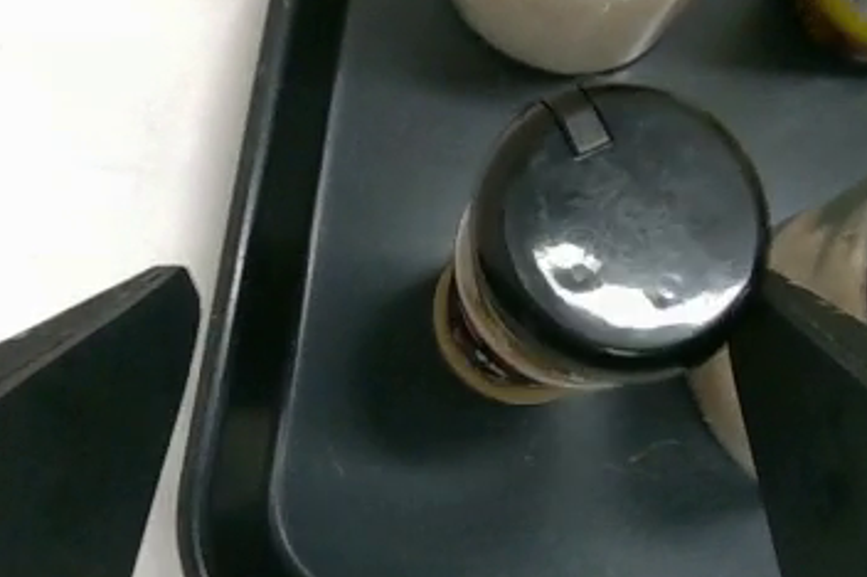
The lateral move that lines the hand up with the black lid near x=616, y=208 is 22 mm to the right.
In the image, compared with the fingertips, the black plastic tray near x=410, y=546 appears lower.
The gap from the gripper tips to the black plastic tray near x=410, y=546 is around 90 mm.
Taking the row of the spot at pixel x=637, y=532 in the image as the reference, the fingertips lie above it.
